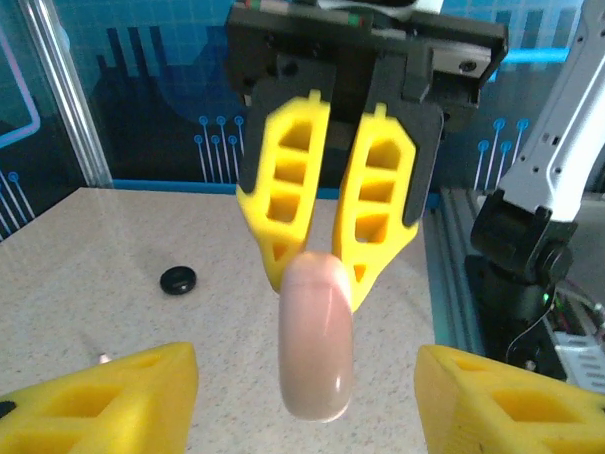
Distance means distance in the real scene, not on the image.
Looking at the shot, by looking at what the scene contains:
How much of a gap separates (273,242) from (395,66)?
0.068 metres

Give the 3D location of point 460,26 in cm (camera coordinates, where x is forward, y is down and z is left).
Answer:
(13.1, -6.9, -5.4)

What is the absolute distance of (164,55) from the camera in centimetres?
70.1

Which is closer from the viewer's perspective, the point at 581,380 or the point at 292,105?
the point at 292,105

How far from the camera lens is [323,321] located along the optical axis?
9.6 cm

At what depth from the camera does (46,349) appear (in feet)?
1.488

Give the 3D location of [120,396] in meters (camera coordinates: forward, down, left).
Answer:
(0.065, 0.028, 0.030)

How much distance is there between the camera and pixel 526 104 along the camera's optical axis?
62.1 cm

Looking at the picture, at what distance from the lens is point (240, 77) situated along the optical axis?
15.3 centimetres

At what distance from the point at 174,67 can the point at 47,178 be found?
33.2 cm

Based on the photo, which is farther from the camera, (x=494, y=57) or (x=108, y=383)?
(x=494, y=57)

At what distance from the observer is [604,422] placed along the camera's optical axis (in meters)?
0.058

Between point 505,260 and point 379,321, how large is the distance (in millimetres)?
157

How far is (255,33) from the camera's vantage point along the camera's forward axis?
0.127m

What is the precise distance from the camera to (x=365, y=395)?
0.384m

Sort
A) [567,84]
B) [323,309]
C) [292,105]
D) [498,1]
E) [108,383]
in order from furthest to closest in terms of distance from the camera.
1. [498,1]
2. [567,84]
3. [292,105]
4. [323,309]
5. [108,383]

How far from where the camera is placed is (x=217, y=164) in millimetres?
802

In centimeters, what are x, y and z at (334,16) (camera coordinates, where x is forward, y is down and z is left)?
(12.8, -7.0, -1.1)

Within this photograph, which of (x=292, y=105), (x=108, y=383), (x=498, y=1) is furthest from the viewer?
(x=498, y=1)

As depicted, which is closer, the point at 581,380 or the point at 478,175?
the point at 581,380

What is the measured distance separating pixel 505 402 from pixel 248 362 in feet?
1.273

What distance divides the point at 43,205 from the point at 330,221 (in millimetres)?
556

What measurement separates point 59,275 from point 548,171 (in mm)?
637
